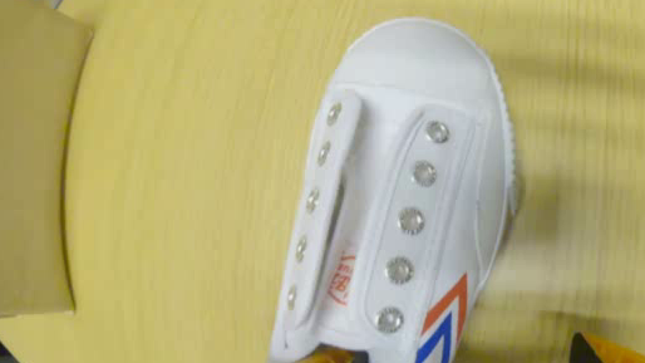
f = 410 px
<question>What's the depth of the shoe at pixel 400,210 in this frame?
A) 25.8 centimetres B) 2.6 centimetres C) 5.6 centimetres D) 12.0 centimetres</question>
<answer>D</answer>
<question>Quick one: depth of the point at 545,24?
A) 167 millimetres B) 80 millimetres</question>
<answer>A</answer>
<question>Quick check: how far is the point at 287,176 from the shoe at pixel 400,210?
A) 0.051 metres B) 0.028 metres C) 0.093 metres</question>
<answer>C</answer>
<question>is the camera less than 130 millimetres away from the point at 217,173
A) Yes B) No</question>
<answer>B</answer>
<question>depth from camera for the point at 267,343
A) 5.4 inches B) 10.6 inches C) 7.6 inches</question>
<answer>C</answer>
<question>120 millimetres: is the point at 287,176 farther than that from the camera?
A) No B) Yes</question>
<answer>B</answer>
